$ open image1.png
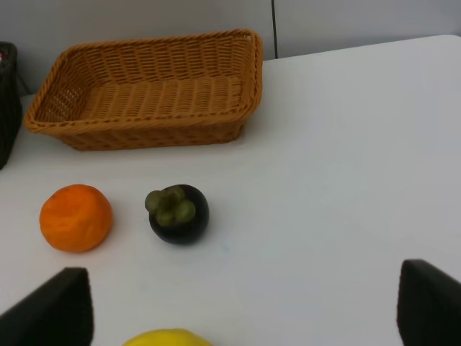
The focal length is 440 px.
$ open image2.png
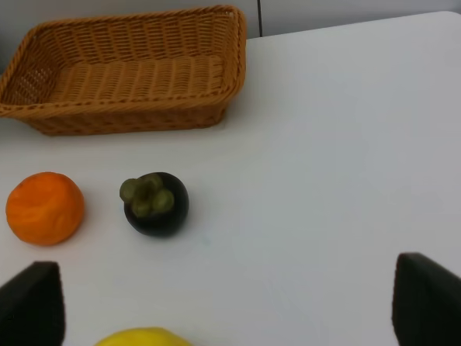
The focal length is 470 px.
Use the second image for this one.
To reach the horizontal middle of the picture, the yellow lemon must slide right.
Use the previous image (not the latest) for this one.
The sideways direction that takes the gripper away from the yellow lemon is right.
